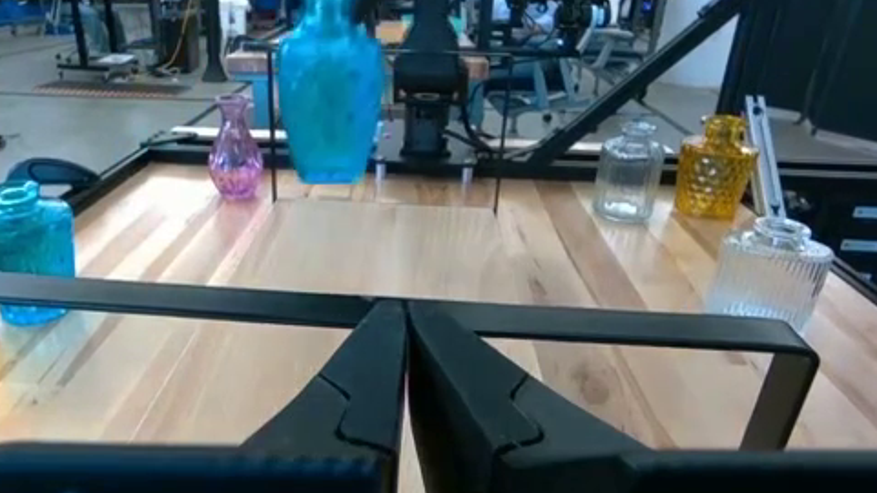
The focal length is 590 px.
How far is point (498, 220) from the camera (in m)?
0.62
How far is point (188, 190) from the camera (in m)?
0.70
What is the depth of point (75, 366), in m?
0.39
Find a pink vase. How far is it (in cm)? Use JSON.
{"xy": [236, 163], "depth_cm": 65.9}
